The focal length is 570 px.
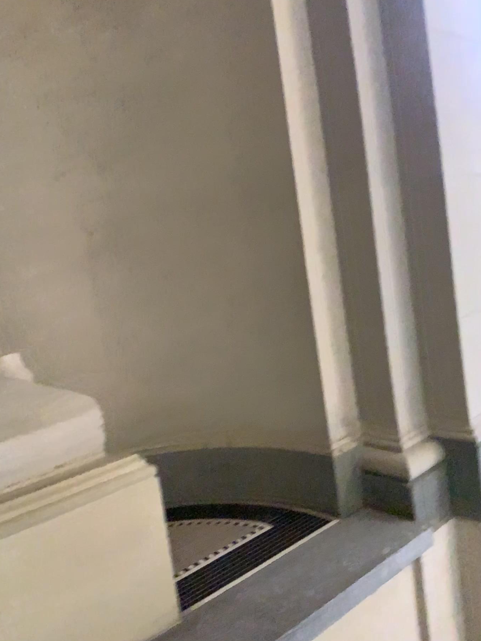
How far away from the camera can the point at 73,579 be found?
4.70ft

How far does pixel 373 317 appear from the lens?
2102 mm

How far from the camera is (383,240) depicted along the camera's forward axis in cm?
208

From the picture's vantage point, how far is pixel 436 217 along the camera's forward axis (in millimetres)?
2033

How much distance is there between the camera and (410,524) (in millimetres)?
2046

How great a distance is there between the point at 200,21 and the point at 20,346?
4.84 ft

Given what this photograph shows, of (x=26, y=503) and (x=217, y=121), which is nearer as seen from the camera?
(x=26, y=503)

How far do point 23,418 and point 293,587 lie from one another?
940 mm

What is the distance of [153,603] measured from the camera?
1575 millimetres

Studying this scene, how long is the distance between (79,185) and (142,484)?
133 cm

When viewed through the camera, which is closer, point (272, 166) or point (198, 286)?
point (272, 166)

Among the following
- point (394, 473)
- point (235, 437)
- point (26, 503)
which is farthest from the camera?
point (235, 437)

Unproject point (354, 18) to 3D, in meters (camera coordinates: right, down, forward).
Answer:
(0.40, -1.07, 2.00)

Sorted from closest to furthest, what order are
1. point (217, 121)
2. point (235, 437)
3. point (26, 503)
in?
point (26, 503)
point (217, 121)
point (235, 437)

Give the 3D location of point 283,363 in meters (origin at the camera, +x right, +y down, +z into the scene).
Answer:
(0.17, 0.17, 2.22)

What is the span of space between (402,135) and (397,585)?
63.9 inches

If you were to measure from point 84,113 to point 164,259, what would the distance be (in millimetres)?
674

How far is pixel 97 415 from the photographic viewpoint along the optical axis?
1618mm

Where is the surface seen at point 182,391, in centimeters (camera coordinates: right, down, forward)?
(-25, 31, 243)

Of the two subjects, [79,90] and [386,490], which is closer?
[386,490]

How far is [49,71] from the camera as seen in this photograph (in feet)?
7.48

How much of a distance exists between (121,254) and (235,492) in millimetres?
1107

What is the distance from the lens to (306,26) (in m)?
2.09
